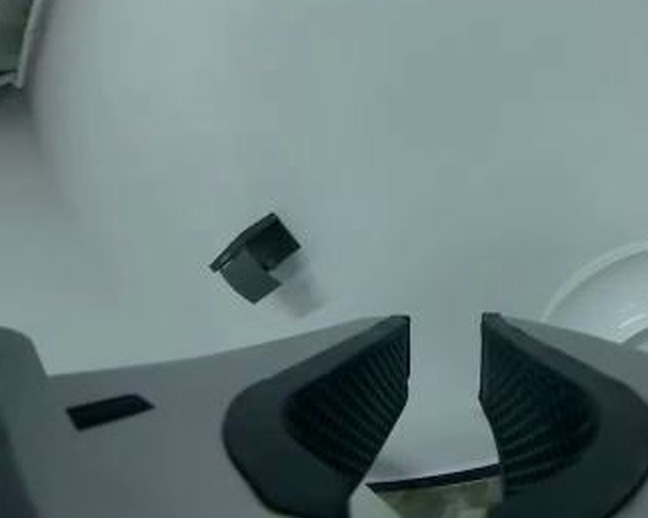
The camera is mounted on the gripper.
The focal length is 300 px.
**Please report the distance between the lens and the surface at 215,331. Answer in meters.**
1.093 m

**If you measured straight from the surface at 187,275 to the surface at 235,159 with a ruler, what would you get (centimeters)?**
48.5 cm

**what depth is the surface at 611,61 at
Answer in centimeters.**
23.5 cm

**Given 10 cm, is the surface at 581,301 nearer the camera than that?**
no

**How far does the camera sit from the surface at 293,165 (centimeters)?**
60.7 cm

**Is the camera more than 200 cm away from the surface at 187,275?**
no

